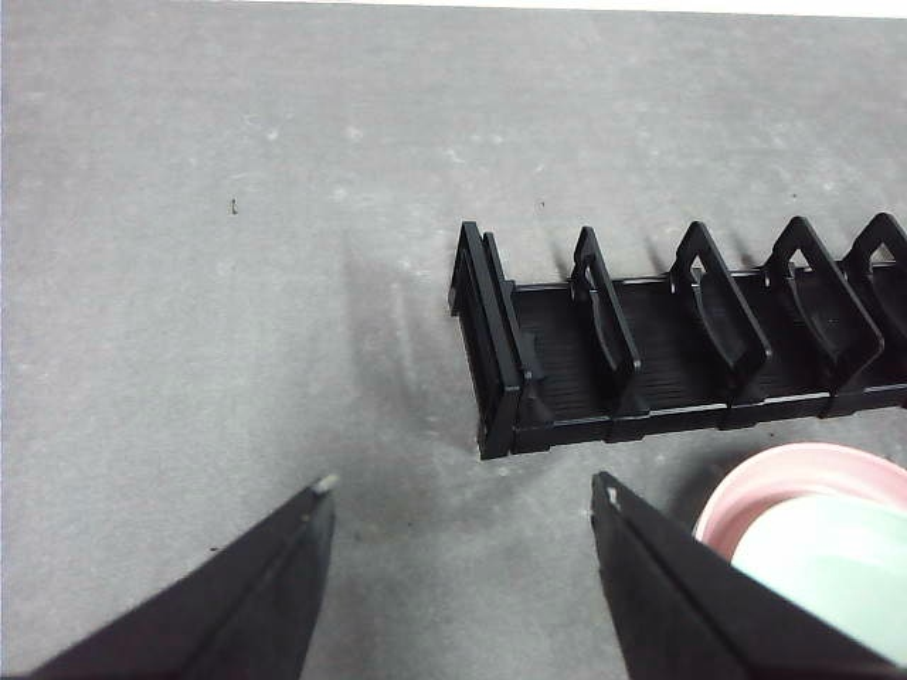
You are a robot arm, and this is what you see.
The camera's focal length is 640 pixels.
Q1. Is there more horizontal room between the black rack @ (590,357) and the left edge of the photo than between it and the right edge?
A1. Yes.

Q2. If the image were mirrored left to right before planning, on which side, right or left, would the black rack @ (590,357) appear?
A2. Left.

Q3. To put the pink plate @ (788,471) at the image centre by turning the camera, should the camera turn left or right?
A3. Right.

